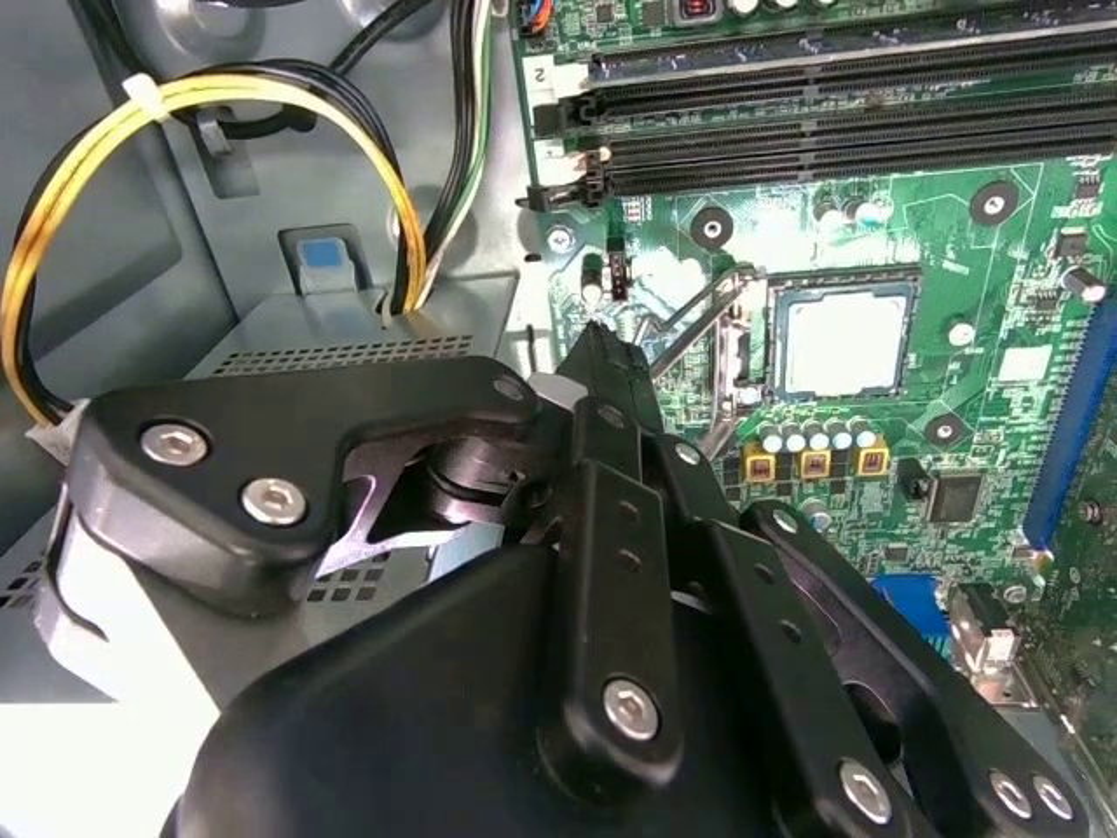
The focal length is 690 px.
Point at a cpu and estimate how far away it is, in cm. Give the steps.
Location: (842, 343)
Edges: (777, 342), (904, 337)
Size in the image = √((904 - 777)² + (342 - 337)²) = 127 px
Physical size ≈ 3.7 cm
Distance = focal length · physical size / size in the image = 690 · 3.7 / 127 = 20.1 cm
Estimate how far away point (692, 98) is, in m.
0.172
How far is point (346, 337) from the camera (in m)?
0.195
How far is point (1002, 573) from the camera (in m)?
0.259
